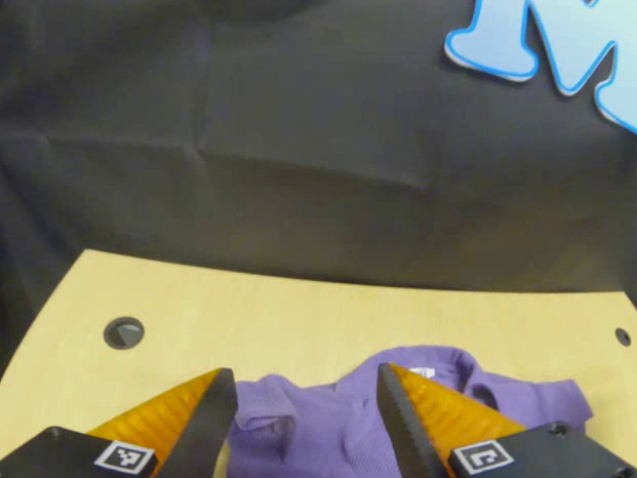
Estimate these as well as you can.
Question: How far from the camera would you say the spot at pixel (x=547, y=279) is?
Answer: 56.1 centimetres

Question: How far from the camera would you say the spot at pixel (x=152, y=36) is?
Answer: 35.0 centimetres

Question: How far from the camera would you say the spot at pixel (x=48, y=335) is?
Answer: 32.7 centimetres

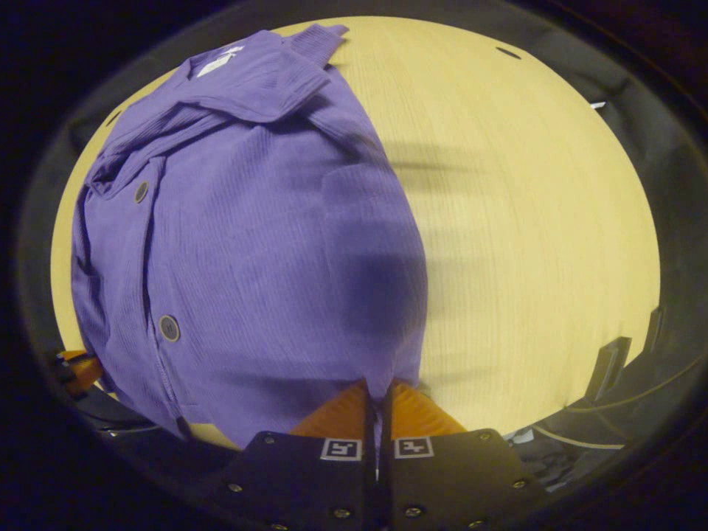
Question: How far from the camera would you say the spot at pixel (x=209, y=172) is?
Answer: 13.1 centimetres

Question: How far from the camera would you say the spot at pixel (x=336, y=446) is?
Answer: 6.0 centimetres

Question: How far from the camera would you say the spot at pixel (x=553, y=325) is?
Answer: 13.3 centimetres

